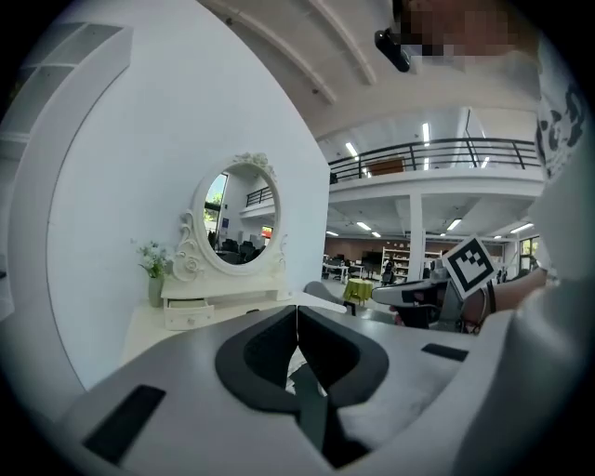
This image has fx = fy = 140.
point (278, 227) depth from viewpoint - 35.2 inches
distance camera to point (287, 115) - 38.0 inches
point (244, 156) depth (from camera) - 26.9 inches
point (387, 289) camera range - 7.5 inches
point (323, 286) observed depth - 52.7 inches
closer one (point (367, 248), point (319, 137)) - point (319, 137)
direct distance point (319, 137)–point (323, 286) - 178.9 inches
